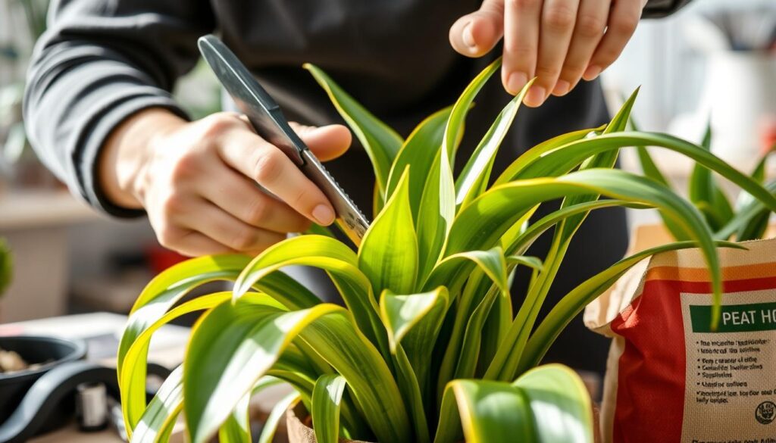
* **pixel (439,359) z-depth:** 0.869 metres
* **depth reading for the long pointed leaf at (585,298):** 0.866 metres
* **pixel (453,361) z-depth:** 0.859 metres
* **sensor-to-pixel (230,202) distance:** 0.978 metres
* **pixel (771,295) observed depth:** 0.869 metres
